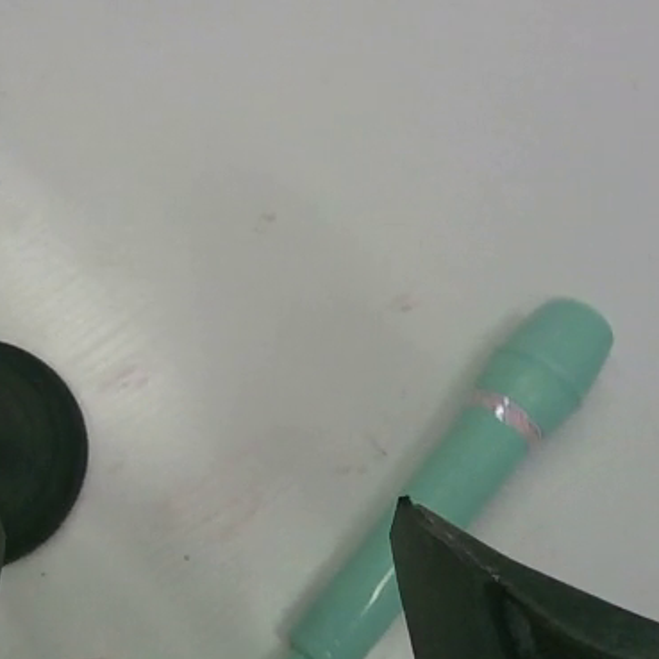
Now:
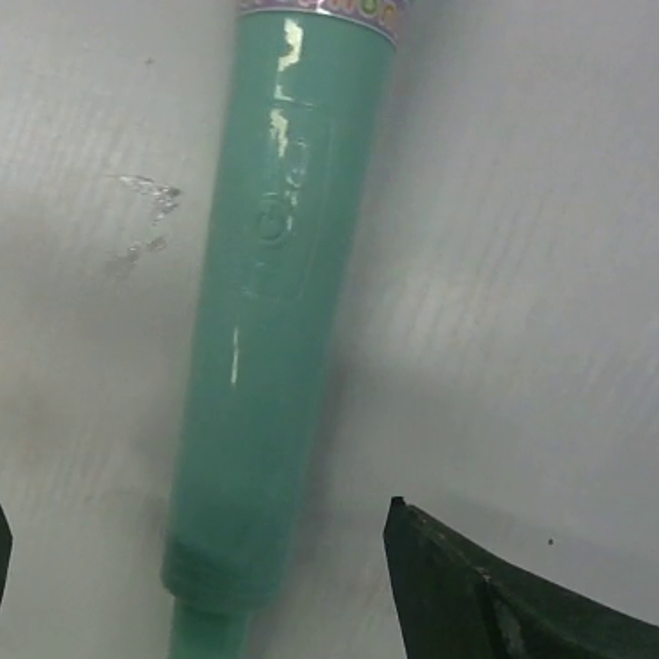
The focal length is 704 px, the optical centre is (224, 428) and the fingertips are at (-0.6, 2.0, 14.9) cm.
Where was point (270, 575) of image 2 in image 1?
[357, 658]
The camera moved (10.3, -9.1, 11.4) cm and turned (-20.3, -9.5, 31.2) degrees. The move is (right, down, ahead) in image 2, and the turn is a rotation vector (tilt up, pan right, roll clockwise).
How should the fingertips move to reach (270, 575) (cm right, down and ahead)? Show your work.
Match in image 1: (357, 658)
Lens distortion: small
Without the rotation = (357, 658) rotated by (20.3, 9.5, -31.2) degrees = (509, 282)
Parallax in y = 282 - 575 = -293 px
Pixels from centre = 282 - 428 = -146 px
Depth = (focal length * move down - pixels from centre * move ahead) / parallax = (704 * (-9.1) - (-146) * 11.4) / (-293) = (-6406.4 - (-1664.4)) / (-293) = -4742 / (-293) = 16.2 cm
Right of the camera = (x - centre x) * depth / focal length = (270 - 224) * 16.2 / 704 = 1.1 cm
Down from the camera = (y - centre y) * depth / focal length = (575 - 428) * 16.2 / 704 = 3.4 cm
Offset = (right, down, depth) - fingertips = (1.1, 3.4, 16.2) - (-0.6, 2.0, 14.9) = (1.7, 1.4, 1.3) cm
Between the fingers? no
